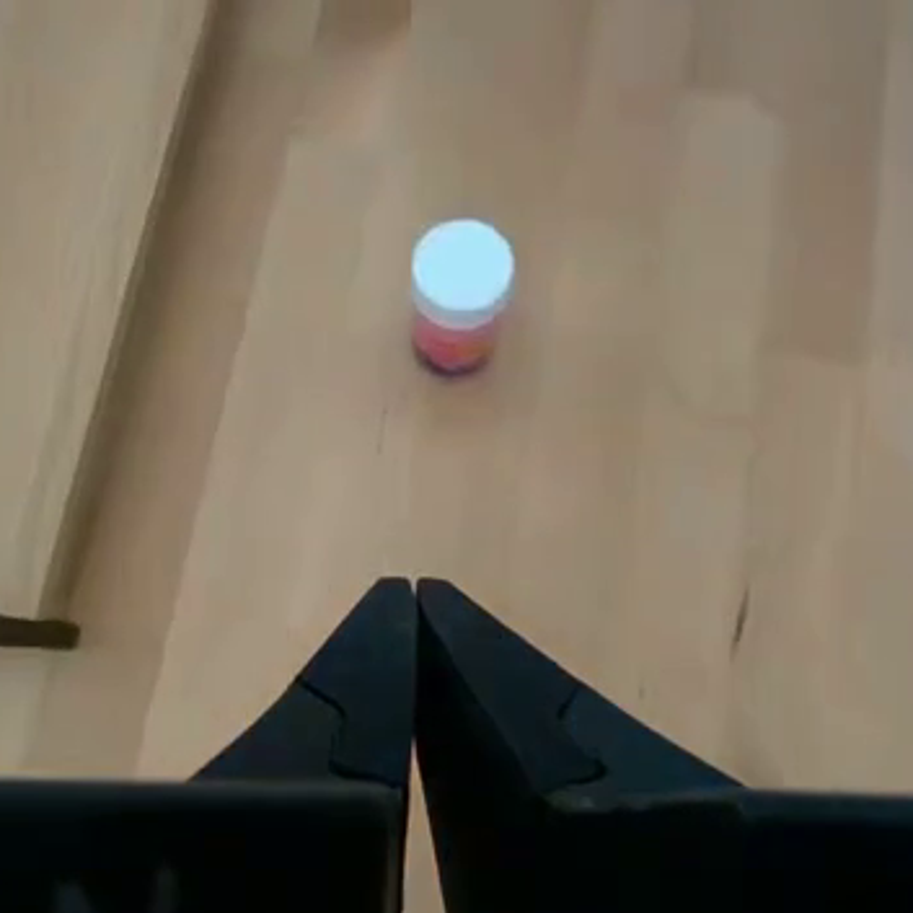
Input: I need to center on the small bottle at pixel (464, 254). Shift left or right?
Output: right
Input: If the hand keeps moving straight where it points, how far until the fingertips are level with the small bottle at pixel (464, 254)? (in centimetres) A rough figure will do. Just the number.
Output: 24
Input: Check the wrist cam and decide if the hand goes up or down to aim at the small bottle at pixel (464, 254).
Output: up
